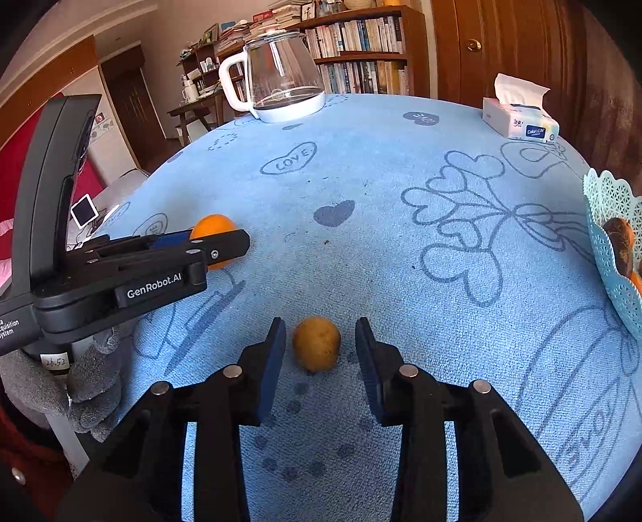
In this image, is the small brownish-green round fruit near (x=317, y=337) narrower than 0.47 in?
no
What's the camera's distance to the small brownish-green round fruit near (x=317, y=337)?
11.5 cm
